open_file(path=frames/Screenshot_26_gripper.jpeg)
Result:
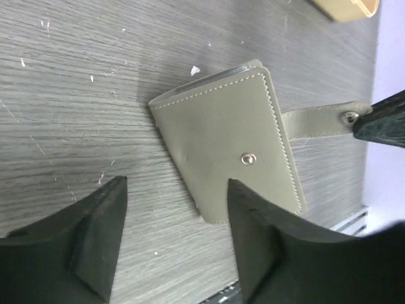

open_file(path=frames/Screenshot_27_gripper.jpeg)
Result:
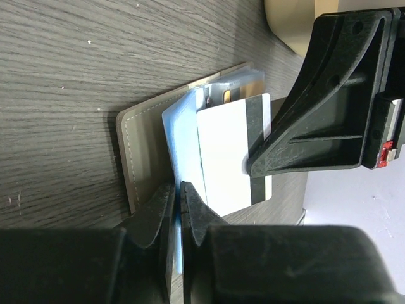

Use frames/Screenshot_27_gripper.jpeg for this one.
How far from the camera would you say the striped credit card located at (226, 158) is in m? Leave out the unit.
0.187
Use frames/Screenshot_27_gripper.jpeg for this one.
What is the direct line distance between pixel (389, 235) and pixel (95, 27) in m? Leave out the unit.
0.695
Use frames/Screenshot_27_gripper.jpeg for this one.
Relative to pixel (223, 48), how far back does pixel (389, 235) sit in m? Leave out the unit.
0.404
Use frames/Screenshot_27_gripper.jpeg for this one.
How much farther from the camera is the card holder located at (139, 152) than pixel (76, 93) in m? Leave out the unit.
0.029
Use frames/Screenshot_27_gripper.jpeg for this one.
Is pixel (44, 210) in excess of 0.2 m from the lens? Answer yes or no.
No.
